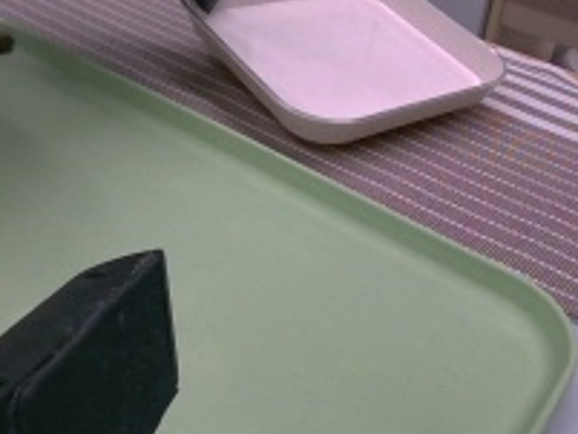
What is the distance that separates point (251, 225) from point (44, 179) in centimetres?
8.9

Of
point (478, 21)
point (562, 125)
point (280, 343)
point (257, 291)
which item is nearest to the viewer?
point (280, 343)

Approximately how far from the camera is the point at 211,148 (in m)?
0.30

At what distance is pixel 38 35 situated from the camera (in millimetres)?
371

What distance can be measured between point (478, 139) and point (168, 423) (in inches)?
9.18

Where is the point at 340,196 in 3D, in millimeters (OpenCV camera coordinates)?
(23, -8, 265)

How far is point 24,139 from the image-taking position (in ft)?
0.99

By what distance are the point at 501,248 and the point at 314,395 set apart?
115 millimetres

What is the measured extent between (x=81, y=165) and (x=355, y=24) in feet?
0.72

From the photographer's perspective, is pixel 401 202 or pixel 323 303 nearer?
pixel 323 303

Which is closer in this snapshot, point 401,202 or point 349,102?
point 401,202

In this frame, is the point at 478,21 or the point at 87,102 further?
the point at 478,21

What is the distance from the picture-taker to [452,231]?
26.7 centimetres

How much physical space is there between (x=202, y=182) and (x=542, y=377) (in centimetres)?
16.3

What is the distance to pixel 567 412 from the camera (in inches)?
7.47

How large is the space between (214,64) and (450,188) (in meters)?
0.17

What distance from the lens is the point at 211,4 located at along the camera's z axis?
374 mm

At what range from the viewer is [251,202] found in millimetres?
273

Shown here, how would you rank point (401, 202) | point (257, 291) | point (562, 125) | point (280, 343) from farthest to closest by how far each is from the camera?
point (562, 125), point (401, 202), point (257, 291), point (280, 343)

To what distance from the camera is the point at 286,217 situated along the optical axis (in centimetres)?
26.5

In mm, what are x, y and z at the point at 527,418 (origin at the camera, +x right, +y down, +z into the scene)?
(74, 62, 182)

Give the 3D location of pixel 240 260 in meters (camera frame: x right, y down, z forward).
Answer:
(-0.017, 0.016, 0.241)

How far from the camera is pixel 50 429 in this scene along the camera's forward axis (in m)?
0.06
